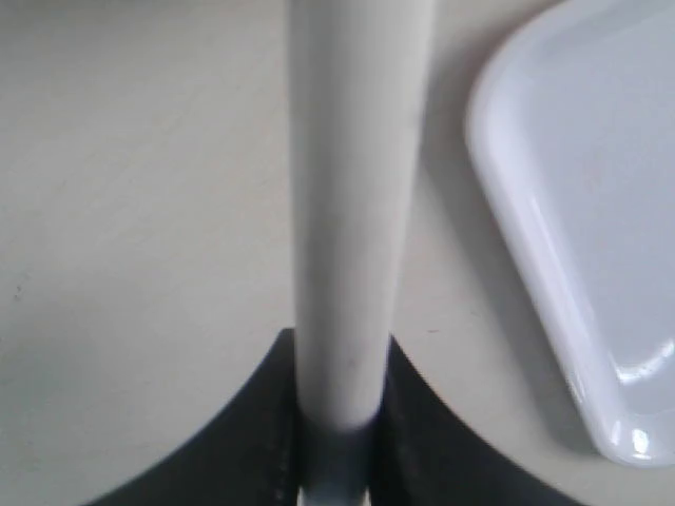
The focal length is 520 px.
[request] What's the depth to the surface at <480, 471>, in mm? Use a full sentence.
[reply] In this image, the depth of the surface at <480, 471> is roughly 66 mm.
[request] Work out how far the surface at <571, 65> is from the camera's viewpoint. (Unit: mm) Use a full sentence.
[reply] In camera coordinates, the surface at <571, 65> has a depth of 156 mm.
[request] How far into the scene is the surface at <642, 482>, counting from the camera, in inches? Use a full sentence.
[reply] The surface at <642, 482> appears at a camera distance of 9.5 in.
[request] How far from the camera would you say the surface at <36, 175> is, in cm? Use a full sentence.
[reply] The surface at <36, 175> sits 17.0 cm from the camera.
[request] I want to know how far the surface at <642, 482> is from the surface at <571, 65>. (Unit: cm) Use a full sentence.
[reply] A straight line from the surface at <642, 482> to the surface at <571, 65> would be 20.0 cm long.
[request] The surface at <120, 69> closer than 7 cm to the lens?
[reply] no
